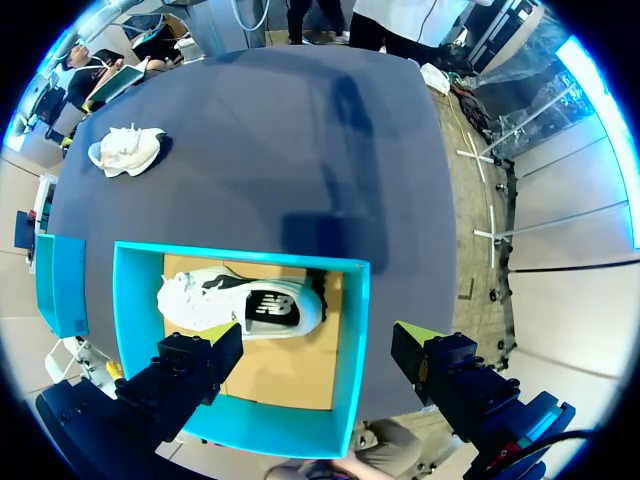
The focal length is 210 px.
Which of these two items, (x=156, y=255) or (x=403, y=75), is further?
(x=403, y=75)

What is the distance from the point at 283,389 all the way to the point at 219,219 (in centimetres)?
34.3

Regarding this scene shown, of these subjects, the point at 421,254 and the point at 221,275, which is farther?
the point at 421,254

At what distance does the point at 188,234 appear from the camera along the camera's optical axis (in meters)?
0.359

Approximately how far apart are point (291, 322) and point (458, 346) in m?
0.265

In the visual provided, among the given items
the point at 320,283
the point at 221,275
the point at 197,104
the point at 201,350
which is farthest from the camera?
the point at 197,104

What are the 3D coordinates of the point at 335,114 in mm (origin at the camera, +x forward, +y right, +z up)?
(396, 37, 282)

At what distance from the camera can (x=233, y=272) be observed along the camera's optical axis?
13.53 inches

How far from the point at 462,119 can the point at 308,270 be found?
1952 mm

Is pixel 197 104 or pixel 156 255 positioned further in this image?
pixel 197 104

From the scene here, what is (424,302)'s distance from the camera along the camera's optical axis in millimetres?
358

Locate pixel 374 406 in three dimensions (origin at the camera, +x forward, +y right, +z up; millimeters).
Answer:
(331, 116, -334)

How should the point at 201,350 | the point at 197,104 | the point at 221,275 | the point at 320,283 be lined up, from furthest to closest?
the point at 197,104, the point at 320,283, the point at 221,275, the point at 201,350

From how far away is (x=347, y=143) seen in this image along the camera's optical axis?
388 millimetres

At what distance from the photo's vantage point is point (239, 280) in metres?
0.297

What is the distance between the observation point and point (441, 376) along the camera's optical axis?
5.6 cm

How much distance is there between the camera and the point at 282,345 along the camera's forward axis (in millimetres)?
337

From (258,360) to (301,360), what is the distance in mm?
79

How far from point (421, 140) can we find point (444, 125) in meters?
1.355

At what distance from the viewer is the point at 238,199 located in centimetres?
36.9

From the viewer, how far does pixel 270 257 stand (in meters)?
0.220

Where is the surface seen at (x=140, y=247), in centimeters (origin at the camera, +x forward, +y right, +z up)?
(21.5, -24.5, -0.4)

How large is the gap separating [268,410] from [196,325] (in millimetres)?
216
